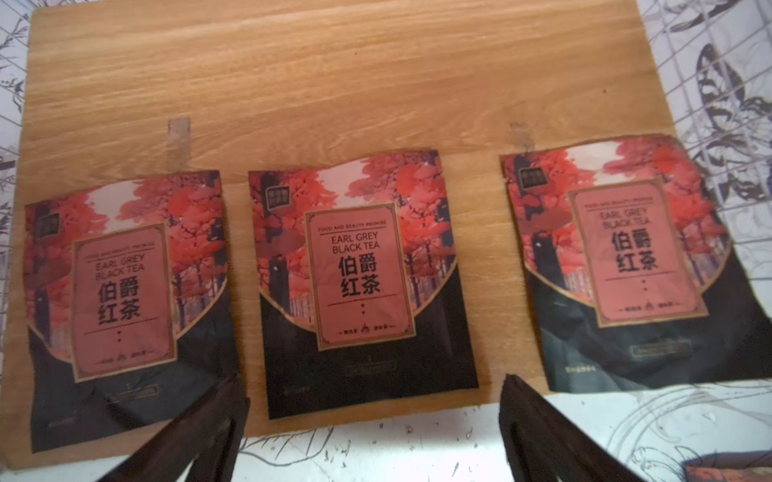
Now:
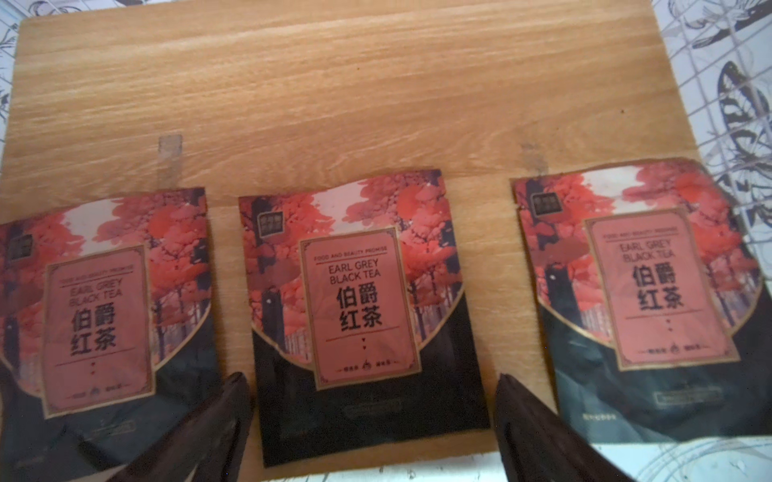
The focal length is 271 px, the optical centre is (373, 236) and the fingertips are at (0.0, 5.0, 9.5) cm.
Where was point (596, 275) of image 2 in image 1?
[578, 241]
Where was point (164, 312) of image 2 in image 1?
[183, 285]
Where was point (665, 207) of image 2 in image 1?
[642, 178]
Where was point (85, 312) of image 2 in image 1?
[110, 285]
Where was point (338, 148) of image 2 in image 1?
[337, 128]
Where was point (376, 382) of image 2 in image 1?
[373, 344]
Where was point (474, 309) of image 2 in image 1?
[466, 275]
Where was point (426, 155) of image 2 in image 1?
[420, 134]
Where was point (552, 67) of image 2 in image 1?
[539, 50]
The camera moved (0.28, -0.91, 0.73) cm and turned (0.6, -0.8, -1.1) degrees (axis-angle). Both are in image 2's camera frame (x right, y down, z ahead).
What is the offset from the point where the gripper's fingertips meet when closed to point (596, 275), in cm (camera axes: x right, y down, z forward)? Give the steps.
In image 1: (578, 241)
Lens distortion: small
Without the rotation = (578, 241) rotated by (-0.6, 0.8, 1.1) degrees = (584, 248)
Shift in y = 248 − 275 = -27 px
Pixels from centre = 248 − 236 = 12 px
Depth = (focal length × move down − pixels from centre × move ahead) / shift = (271 × (-0.91) − 12 × 0.73) / (-27) = (-246.61 − 8.76) / (-27) = -255.37 / (-27) = 9.5 cm
Right of the camera = (x − centre x) × depth / focal length = (596 − 373) × 9.5 / 271 = 7.8 cm
Down from the camera = (y − centre y) × depth / focal length = (275 − 236) × 9.5 / 271 = 1.4 cm
Offset = (right, down, depth) − fingertips = (7.8, 1.4, 9.5) − (0.0, 5.0, 9.5) = (7.8, -3.6, 0.0) cm
Would closing now pinch that exact spot? no
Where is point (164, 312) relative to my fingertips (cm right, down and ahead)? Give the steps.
In image 1: (183, 285)
Lens distortion: small
Without the rotation = (183, 285) rotated by (-0.6, 0.8, 1.1) degrees = (187, 284)
Shift in y = 284 − 312 = -28 px
Pixels from centre = 284 − 236 = 48 px
Depth = (focal length × move down − pixels from centre × move ahead) / shift = (271 × (-0.91) − 48 × 0.73) / (-28) = (-246.61 − 35.04) / (-28) = -281.65 / (-28) = 10.1 cm
Right of the camera = (x − centre x) × depth / focal length = (164 − 373) × 10.1 / 271 = -7.8 cm
Down from the camera = (y − centre y) × depth / focal length = (312 − 236) × 10.1 / 271 = 2.8 cm
Offset = (right, down, depth) − fingertips = (-7.8, 2.8, 10.1) − (0.0, 5.0, 9.5) = (-7.8, -2.2, 0.6) cm
Would closing now pinch that exact spot? no
